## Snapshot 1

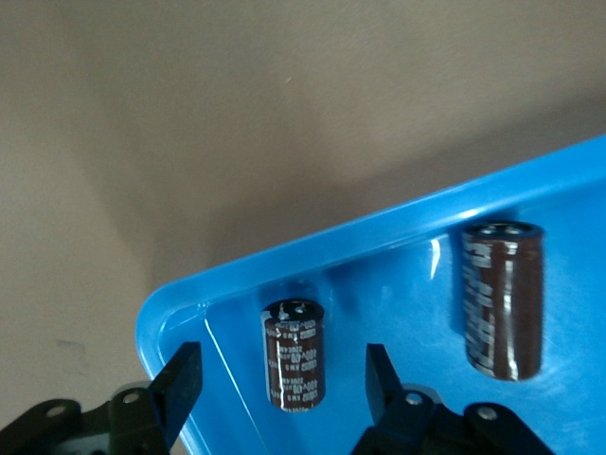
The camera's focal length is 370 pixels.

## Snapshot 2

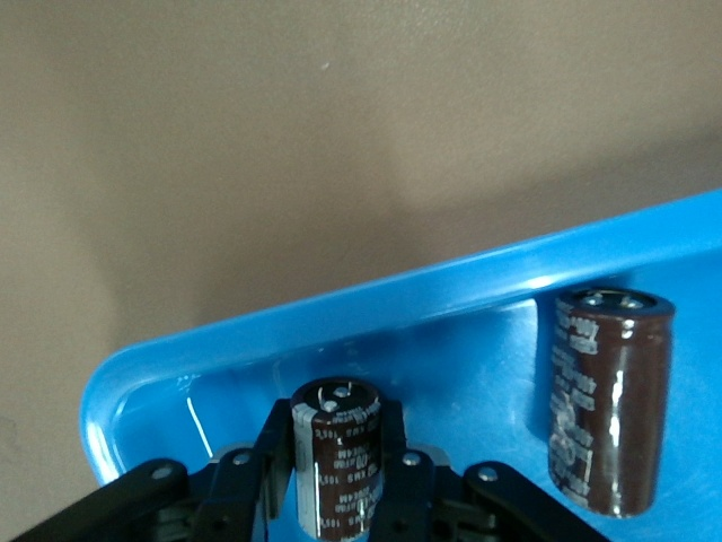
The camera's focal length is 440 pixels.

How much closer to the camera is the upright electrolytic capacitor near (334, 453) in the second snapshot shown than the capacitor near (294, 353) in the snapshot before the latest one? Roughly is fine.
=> 4cm
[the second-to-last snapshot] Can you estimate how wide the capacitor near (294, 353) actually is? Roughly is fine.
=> 3cm
